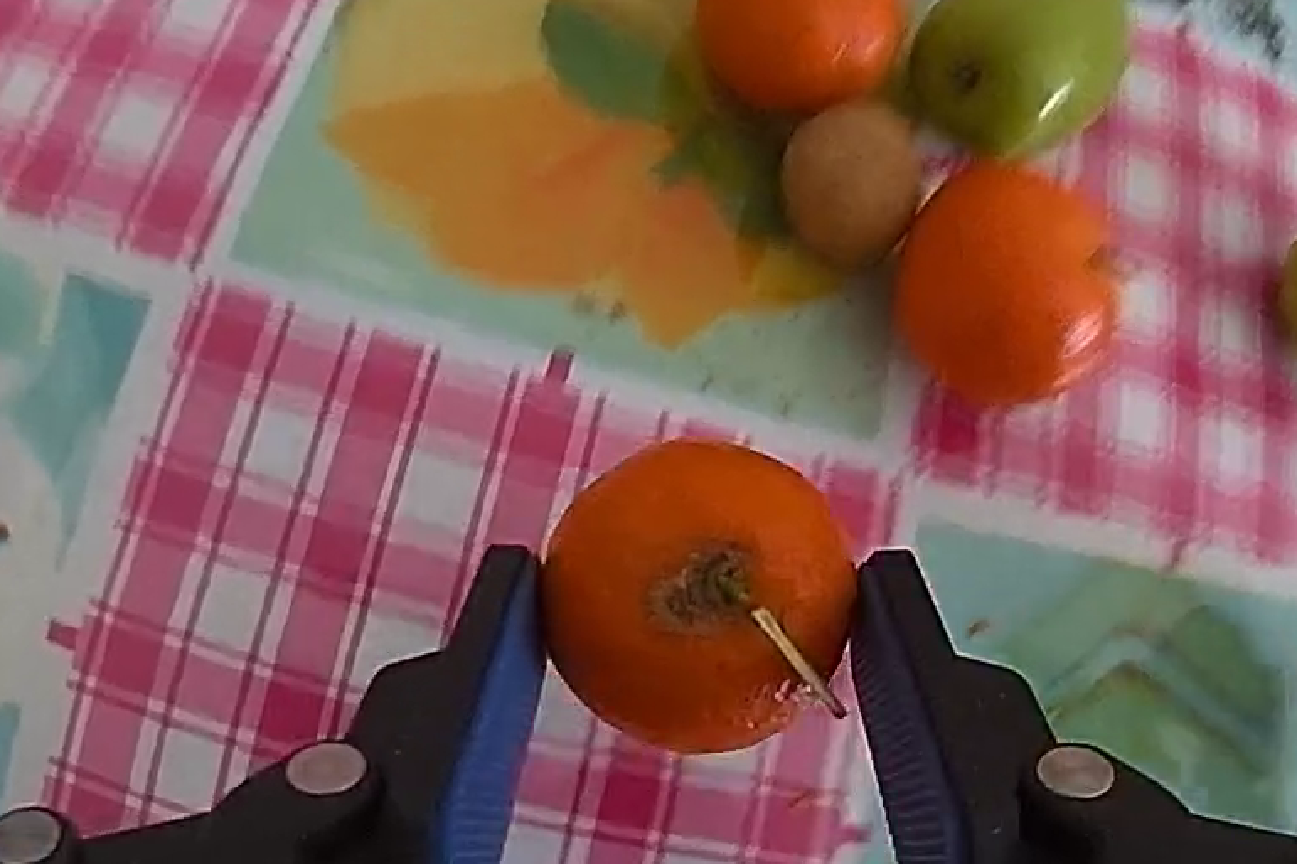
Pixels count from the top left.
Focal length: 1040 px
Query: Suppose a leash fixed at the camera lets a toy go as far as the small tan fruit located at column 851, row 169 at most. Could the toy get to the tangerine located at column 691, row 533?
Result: Yes.
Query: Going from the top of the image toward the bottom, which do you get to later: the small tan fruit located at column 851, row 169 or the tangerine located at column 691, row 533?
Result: The tangerine.
